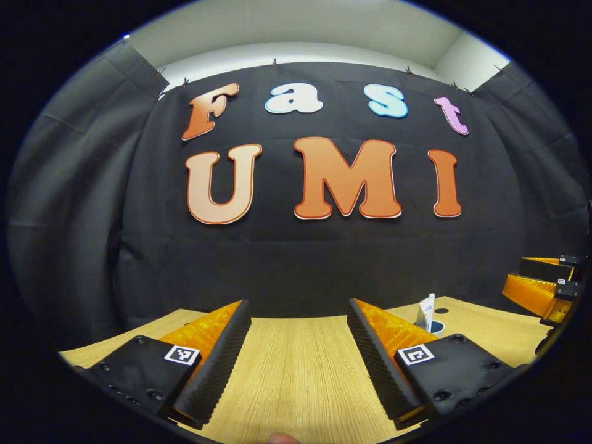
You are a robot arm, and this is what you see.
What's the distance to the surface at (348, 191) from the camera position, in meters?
About 0.462 meters.
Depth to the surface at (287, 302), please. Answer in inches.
About 18.2 inches.
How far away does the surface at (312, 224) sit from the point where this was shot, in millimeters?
About 470 millimeters.
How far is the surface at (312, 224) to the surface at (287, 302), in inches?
About 9.2 inches.
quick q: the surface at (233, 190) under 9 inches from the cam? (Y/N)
N.
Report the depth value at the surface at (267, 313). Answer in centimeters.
About 46.3 centimeters.
